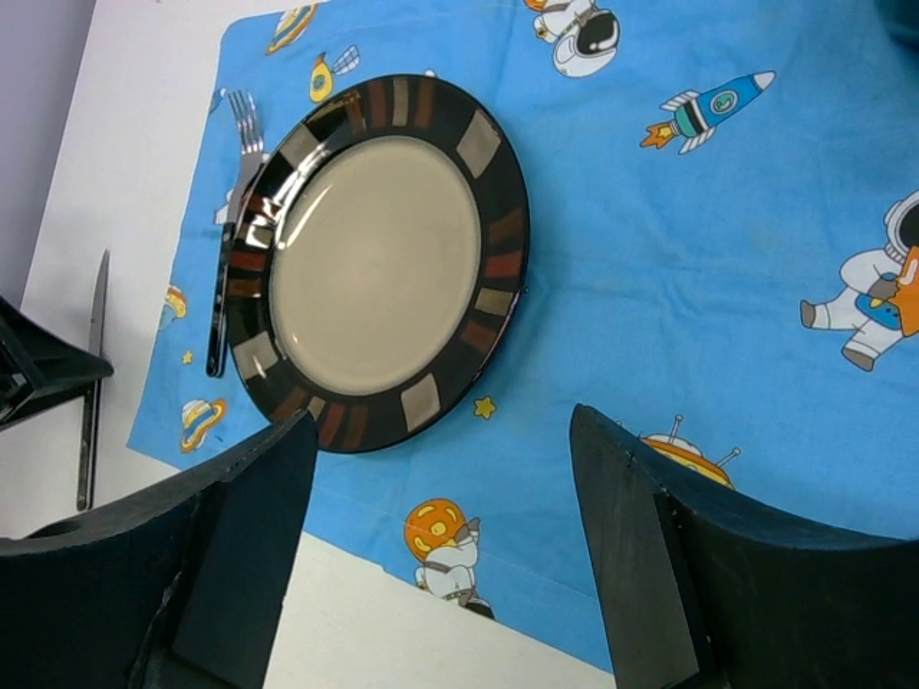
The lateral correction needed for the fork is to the left.
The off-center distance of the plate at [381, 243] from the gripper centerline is 4.2 centimetres left.
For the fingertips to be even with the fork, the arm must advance 35.9 centimetres.
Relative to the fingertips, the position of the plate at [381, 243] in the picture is higher.
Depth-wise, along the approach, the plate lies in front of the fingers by 18.7 centimetres.
